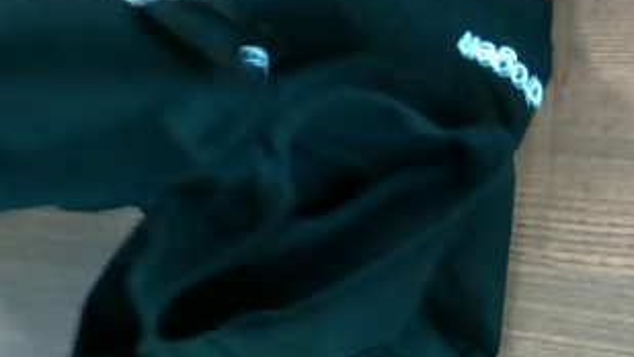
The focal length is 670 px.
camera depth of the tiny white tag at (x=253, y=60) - 281 millimetres.
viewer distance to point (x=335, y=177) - 273 millimetres.
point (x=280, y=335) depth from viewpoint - 267 millimetres.
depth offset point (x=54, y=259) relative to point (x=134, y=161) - 49 millimetres.
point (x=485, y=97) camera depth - 254 millimetres.
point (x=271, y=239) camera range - 275 millimetres.
